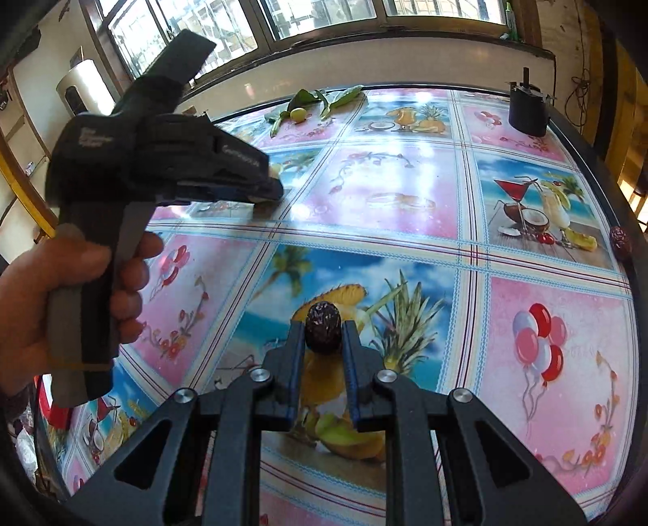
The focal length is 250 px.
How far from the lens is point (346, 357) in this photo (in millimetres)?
89

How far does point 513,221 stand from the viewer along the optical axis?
0.445ft

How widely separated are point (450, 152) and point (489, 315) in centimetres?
16.5

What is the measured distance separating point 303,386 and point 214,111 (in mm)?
1599

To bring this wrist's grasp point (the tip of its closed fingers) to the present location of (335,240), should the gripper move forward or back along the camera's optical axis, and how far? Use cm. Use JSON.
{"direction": "forward", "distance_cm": 4.0}

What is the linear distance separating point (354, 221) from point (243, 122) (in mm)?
422

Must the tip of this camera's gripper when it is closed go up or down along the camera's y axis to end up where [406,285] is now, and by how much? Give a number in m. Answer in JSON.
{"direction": "up", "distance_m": 0.026}

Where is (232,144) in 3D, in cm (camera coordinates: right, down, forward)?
(-4.2, -5.7, 10.1)

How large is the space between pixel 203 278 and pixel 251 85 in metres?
1.294

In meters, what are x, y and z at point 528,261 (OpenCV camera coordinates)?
(0.130, -0.003, 0.116)

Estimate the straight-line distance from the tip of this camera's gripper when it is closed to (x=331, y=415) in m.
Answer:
0.043

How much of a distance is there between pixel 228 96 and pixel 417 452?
1549 mm

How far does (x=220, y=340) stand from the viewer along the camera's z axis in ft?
0.482

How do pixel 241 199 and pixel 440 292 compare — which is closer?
pixel 440 292

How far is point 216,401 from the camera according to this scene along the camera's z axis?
66mm

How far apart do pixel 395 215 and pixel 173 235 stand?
0.749 feet

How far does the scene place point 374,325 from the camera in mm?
126

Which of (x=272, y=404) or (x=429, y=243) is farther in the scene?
(x=429, y=243)

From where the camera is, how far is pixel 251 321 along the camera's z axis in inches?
5.88

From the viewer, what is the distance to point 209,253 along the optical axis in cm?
20.1

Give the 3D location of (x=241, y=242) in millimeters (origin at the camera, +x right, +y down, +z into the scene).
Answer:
(-65, -19, 196)

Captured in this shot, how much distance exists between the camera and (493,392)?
0.086 meters

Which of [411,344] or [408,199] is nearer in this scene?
[411,344]

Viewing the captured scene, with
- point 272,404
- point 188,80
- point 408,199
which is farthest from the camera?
point 408,199

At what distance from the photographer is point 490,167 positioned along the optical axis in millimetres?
173

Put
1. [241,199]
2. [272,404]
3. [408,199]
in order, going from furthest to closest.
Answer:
1. [241,199]
2. [408,199]
3. [272,404]

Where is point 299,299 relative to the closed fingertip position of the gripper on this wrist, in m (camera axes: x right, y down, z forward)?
(-0.014, -0.017, 0.020)
